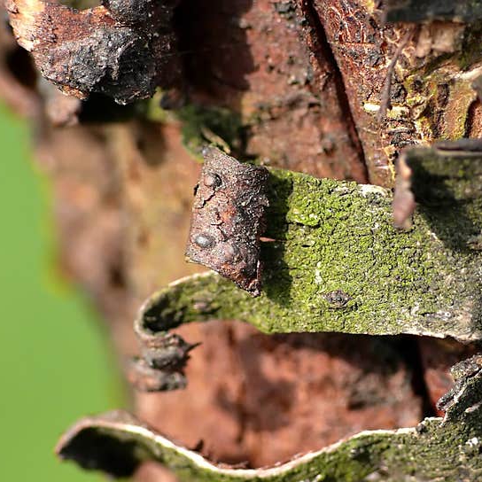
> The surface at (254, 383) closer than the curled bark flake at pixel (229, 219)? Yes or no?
no
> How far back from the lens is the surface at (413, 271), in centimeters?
13.5 centimeters
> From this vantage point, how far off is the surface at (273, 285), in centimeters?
14.1 centimeters
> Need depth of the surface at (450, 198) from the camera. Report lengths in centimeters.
12.9 centimeters
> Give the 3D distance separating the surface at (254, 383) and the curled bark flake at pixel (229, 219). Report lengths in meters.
0.037 meters
